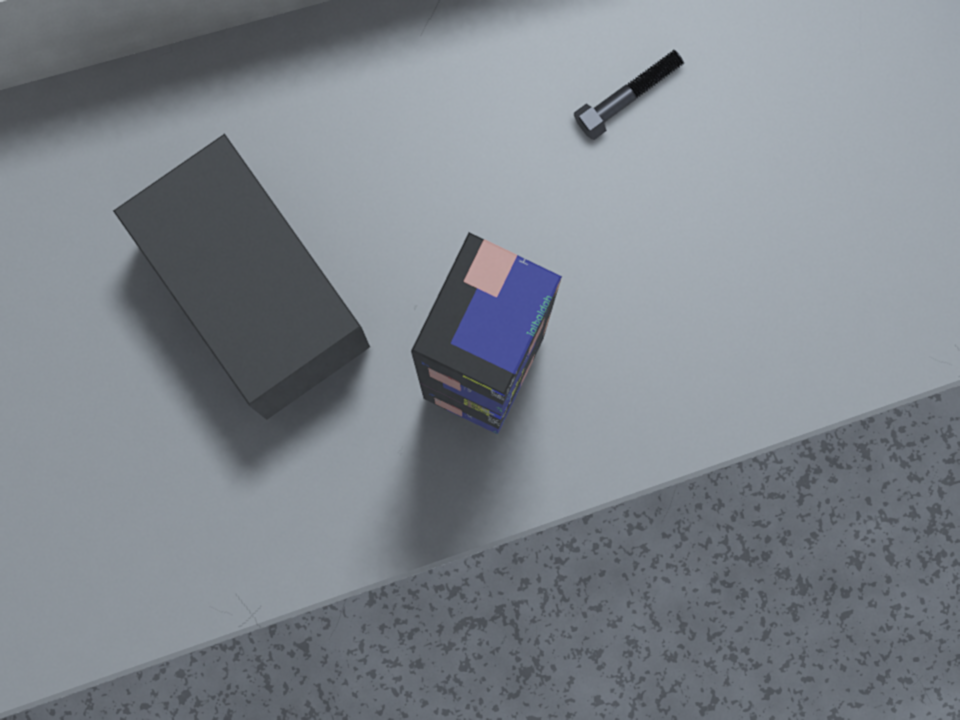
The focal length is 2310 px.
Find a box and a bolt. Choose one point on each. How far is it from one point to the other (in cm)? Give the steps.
Box: at (484, 332), depth ≈ 74.9 cm
Bolt: at (625, 96), depth ≈ 94.8 cm
Gap across the image ≈ 11.5 cm
Depth gap = 94.8 − 74.9 = 19.9 cm
Distance = √(gap across the image² + depth gap²) = √(11.5² + 19.9²) = 23.0 cm
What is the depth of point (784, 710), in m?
1.795
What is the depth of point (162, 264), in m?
0.874
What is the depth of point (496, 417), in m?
0.855
